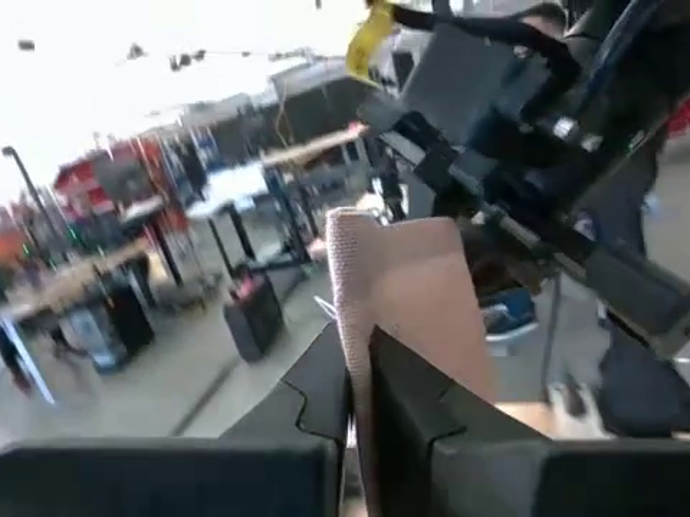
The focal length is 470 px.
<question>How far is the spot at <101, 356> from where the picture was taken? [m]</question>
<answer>3.45</answer>
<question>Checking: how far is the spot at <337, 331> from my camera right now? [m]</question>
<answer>0.10</answer>
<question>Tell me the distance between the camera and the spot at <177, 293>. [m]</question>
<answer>4.47</answer>
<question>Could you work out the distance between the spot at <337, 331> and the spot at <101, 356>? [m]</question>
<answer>3.91</answer>
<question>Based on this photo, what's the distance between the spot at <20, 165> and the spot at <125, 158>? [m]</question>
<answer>0.78</answer>
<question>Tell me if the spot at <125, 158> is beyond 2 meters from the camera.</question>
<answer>Yes</answer>
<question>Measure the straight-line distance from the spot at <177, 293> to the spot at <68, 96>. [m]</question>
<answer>1.96</answer>
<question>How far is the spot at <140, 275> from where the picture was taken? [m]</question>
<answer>3.81</answer>
